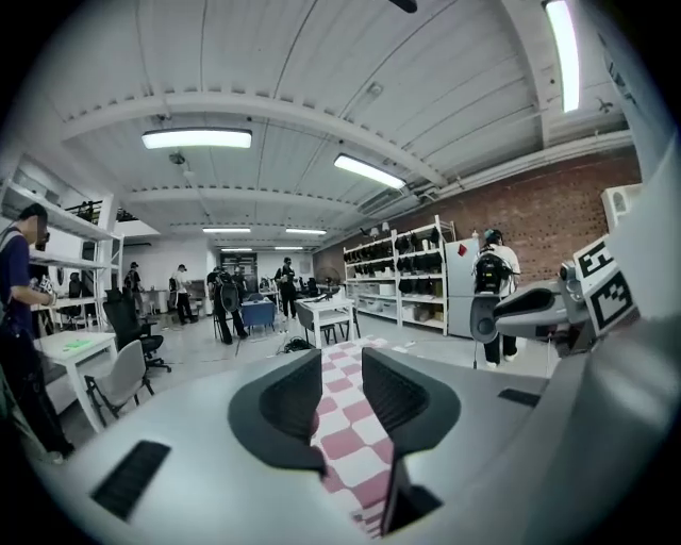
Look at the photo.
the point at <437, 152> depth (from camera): 1.9 metres
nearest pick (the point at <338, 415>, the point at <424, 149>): The point at <338, 415>
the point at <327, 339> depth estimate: 2.4 metres
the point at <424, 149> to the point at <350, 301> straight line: 2.5 metres
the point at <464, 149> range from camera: 1.7 metres
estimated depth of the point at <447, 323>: 2.3 metres
